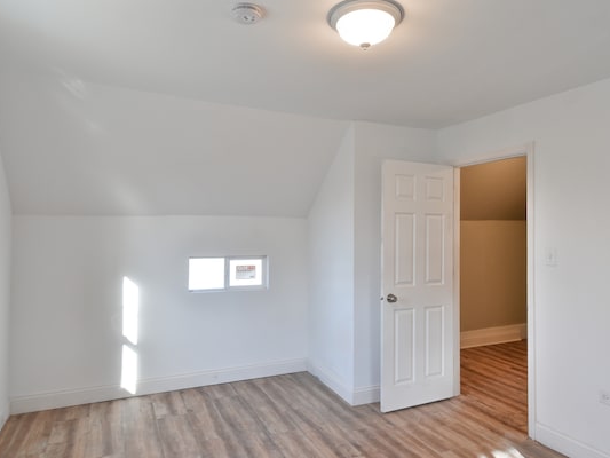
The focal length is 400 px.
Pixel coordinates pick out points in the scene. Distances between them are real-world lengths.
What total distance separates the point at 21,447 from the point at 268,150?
9.50 ft

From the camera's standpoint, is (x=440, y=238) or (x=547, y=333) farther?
(x=440, y=238)

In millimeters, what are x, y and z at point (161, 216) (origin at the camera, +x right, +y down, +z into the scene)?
(-1372, -116, 3856)

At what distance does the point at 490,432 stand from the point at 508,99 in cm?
253

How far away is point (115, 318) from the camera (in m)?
3.68

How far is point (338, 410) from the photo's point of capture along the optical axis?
11.4ft

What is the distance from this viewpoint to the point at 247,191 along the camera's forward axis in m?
3.94

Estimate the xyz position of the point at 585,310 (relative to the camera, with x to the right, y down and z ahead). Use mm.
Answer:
(1881, 549, 2718)

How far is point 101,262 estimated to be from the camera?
363 centimetres

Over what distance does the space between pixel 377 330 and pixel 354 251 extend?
766 mm

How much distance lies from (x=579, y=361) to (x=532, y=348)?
326 millimetres

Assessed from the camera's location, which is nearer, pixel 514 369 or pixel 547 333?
pixel 547 333

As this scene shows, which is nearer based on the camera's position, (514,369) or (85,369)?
(85,369)

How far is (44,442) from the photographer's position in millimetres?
2876

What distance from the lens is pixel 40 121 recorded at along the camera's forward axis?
2892 mm

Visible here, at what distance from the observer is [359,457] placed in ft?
8.96

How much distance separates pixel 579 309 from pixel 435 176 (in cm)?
155

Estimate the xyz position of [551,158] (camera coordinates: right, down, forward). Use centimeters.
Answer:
(179, -51, 294)

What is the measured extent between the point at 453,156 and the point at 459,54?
64.9 inches

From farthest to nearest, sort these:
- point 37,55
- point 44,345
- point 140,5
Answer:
point 44,345
point 37,55
point 140,5

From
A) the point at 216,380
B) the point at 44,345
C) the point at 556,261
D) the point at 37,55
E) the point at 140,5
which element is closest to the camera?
the point at 140,5

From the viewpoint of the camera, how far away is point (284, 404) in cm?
356

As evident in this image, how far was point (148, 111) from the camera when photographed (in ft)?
9.95
